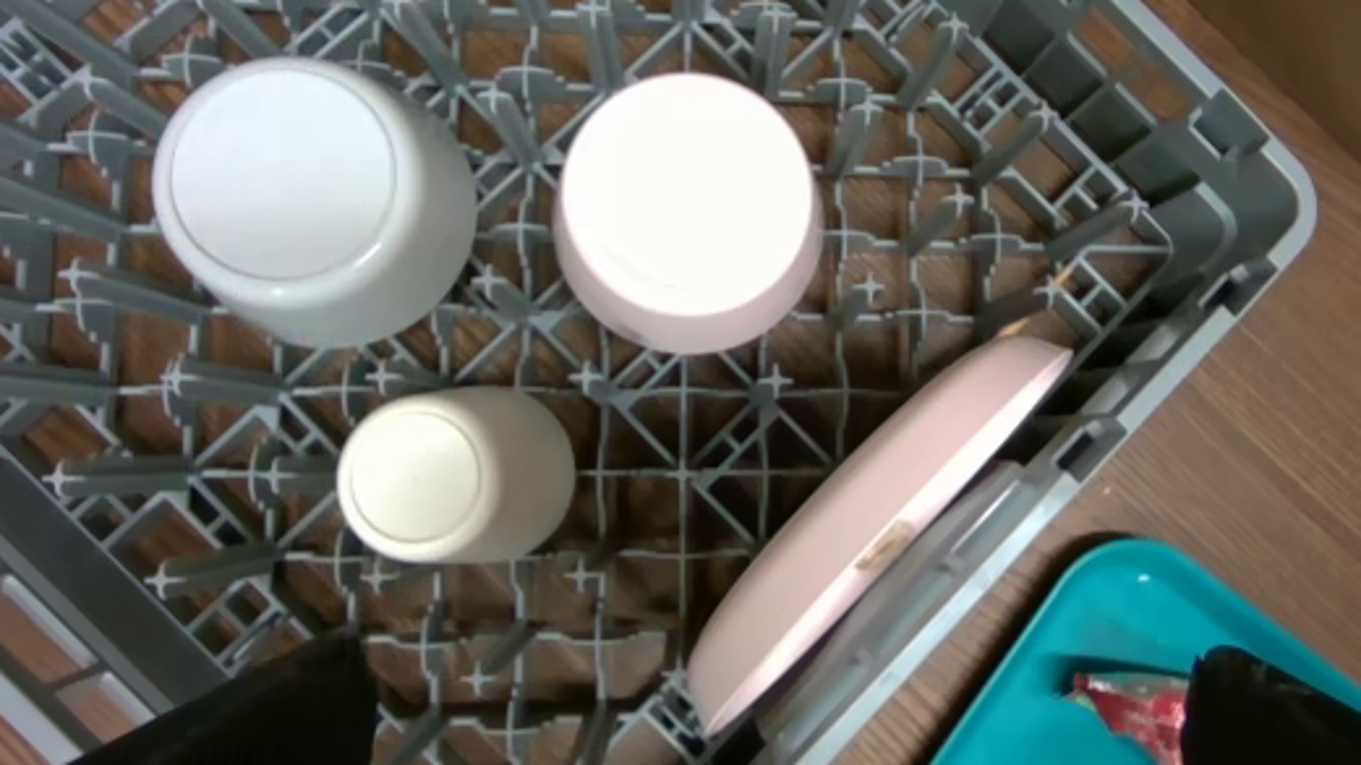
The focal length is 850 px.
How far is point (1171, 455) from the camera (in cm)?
44.5
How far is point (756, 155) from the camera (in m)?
0.33
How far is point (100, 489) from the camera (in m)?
0.35
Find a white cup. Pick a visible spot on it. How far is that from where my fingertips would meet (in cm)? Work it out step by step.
Where the fingertips would meet: pixel (775, 682), depth ≈ 9.5 cm
White cup: pixel (314, 178), depth ≈ 31.4 cm
Ahead = object depth - fingertip depth = 31.4 - 9.5 = 21.9 cm
Right of the fingertips ≈ -17.4 cm
Down from the fingertips ≈ -10.9 cm
Total distance = sqrt(ahead^2 + right^2 + down^2) = sqrt(21.9^2 + (-17.4)^2 + (-10.9)^2) = 30.0 cm
